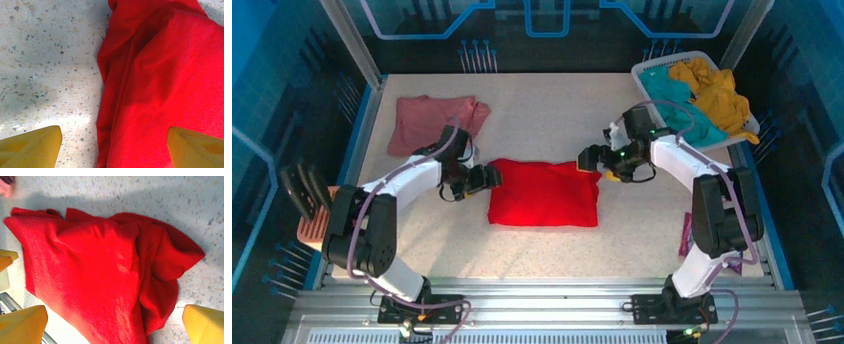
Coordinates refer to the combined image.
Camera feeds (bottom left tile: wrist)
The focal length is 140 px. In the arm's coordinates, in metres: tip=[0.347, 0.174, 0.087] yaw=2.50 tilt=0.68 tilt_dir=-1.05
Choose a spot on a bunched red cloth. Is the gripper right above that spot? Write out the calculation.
Bunched red cloth: pixel (94, 277)
Spot straight below the gripper: (140, 291)
Gap right in the image ≈ -0.056 m
Gap up in the image ≈ 0.003 m
Image right, in the arm's axes = (cos(yaw), sin(yaw)) = (cos(2.50), sin(2.50)) = (-0.801, 0.598)
Image up, in the arm's axes = (-sin(yaw), cos(yaw)) = (-0.598, -0.801)
Move = gap right × image right + gap up × image up = -0.056 × (-0.801, 0.598) + 0.003 × (-0.598, -0.801) = (0.043, -0.036) m
New position = tip + move = (0.347, 0.174) + (0.043, -0.036) = (0.390, 0.138) m
Length of the move = √(0.043² + (-0.036)²) = 0.056 m
Lined up (within 0.02 m)? 0.056 ≥ 0.02, so no
